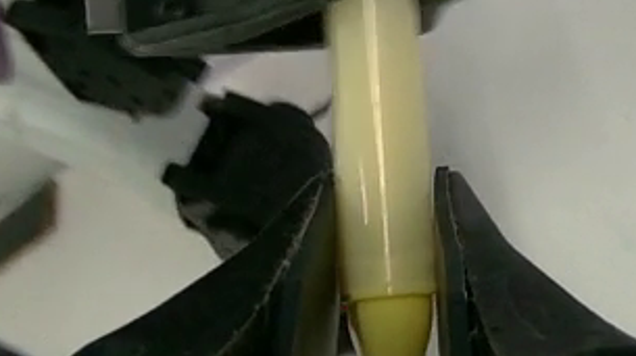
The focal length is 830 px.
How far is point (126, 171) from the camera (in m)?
0.446
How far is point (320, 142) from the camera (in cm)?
46.4
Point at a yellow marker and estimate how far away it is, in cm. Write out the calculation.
Pixel: (380, 130)
Opposite edges: (334, 156), (427, 151)
Size in pixels = sqrt((427 - 334)^2 + (156 - 151)^2) = 93 px
True size ≈ 1.5 cm
Depth = focal length * true size / size in pixels = 830 * 1.5 / 93 = 13.4 cm
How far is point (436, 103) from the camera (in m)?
0.580
